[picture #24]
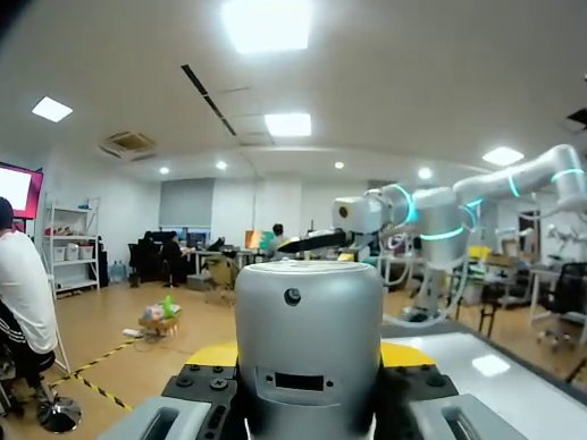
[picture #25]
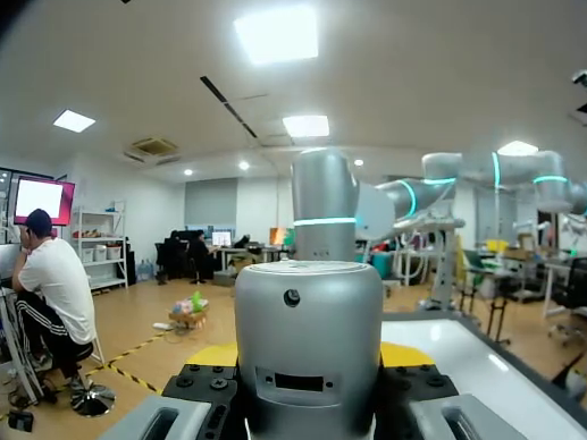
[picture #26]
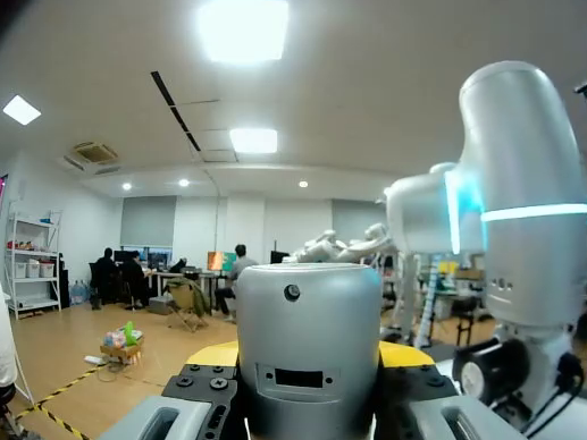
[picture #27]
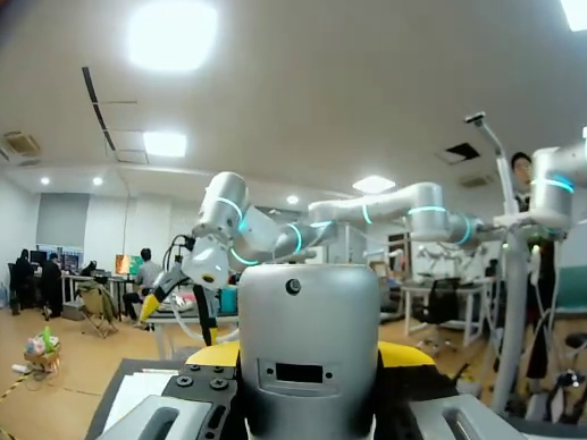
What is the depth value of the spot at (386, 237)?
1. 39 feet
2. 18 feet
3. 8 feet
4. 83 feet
2. 18 feet
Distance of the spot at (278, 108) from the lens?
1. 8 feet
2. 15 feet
1. 8 feet
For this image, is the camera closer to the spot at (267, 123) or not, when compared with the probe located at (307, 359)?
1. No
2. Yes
1. No
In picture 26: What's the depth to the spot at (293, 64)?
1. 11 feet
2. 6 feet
2. 6 feet
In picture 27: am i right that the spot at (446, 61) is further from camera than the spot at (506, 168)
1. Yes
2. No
1. Yes
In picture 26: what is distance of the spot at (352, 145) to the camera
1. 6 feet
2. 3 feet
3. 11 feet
3. 11 feet
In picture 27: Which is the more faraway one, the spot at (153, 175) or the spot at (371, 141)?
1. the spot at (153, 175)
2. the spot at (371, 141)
1. the spot at (153, 175)
